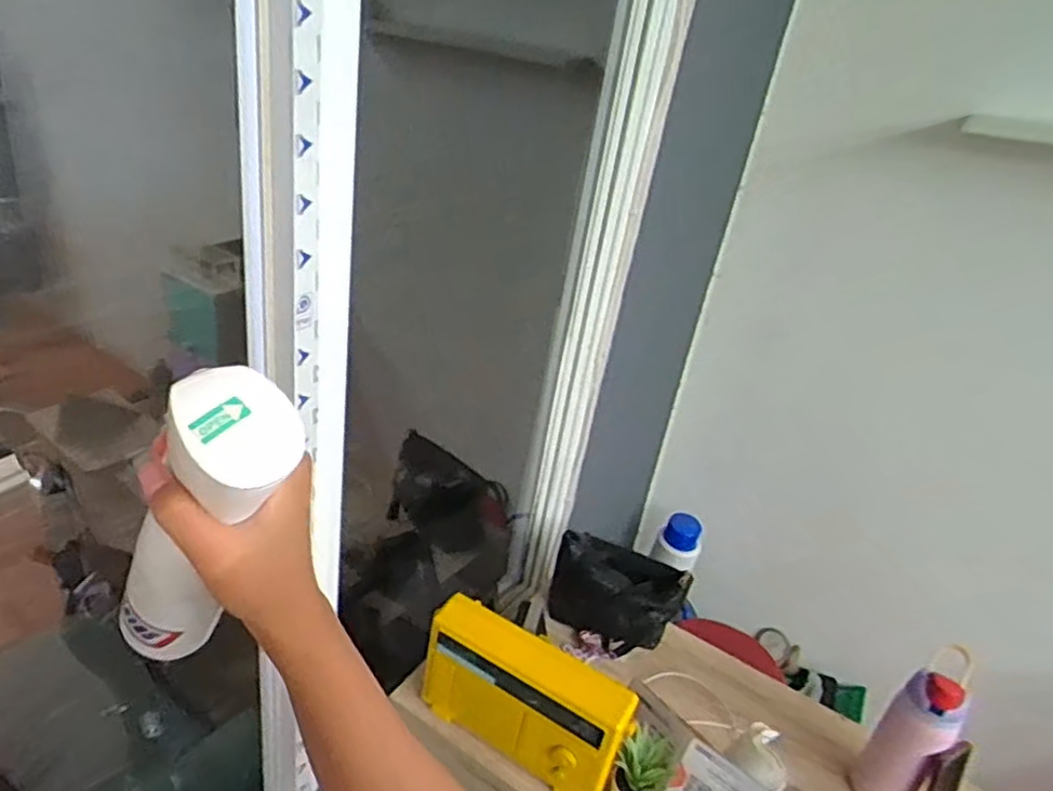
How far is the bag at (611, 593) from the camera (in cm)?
138.8
